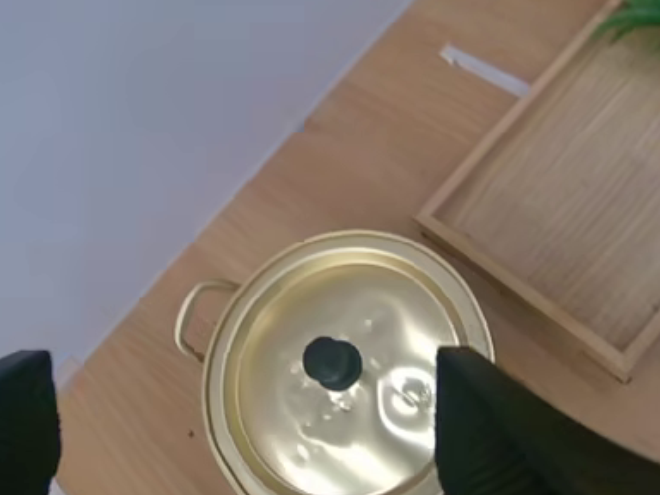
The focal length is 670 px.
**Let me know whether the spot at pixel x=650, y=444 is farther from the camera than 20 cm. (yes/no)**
yes

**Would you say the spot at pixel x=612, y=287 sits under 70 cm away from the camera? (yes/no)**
yes

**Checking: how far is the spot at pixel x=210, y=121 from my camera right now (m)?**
0.532 m

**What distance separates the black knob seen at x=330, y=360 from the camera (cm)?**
39.7 cm

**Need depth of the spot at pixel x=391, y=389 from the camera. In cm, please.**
39.6 cm

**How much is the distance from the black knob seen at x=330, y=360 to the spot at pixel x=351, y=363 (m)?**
0.013 m

